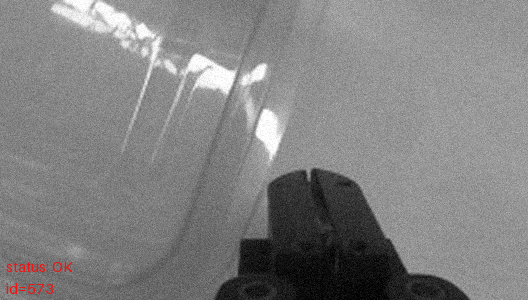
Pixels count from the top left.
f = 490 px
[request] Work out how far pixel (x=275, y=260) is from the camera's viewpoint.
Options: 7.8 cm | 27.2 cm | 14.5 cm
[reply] 7.8 cm
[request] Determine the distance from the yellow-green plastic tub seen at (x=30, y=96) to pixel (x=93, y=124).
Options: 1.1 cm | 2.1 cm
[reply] 2.1 cm
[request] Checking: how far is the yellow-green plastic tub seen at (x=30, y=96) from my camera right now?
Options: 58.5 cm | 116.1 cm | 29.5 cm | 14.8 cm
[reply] 14.8 cm
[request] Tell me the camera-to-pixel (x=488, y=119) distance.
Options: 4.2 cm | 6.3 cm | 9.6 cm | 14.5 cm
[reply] 14.5 cm
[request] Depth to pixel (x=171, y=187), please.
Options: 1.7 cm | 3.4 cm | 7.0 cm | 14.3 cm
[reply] 14.3 cm
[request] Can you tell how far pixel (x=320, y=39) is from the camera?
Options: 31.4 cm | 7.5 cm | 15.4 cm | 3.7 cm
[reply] 15.4 cm
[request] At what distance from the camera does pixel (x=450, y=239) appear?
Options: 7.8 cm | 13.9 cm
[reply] 13.9 cm
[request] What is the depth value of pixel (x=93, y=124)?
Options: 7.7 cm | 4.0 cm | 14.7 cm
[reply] 14.7 cm
